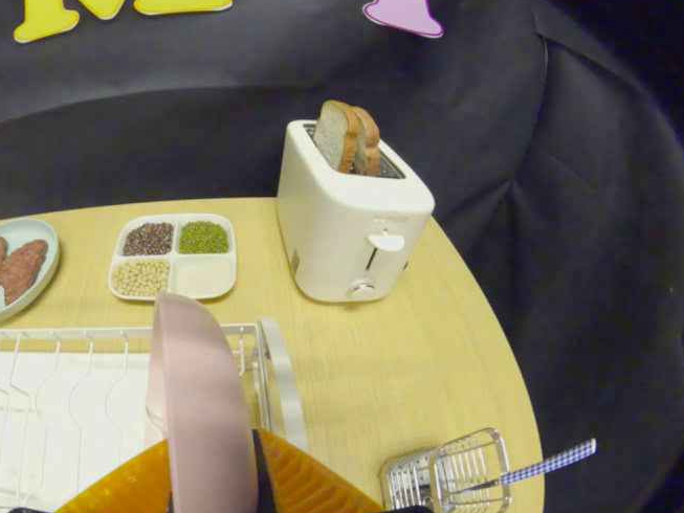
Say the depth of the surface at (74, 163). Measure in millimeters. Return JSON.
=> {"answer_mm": 455}
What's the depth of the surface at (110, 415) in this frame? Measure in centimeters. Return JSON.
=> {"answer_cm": 23.6}
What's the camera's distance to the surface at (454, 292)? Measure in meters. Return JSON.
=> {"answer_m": 0.537}
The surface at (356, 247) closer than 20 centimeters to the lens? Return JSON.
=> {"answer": false}
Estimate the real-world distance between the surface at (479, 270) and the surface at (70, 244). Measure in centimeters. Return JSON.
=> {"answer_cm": 106.2}
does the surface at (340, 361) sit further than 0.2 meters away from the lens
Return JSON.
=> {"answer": true}
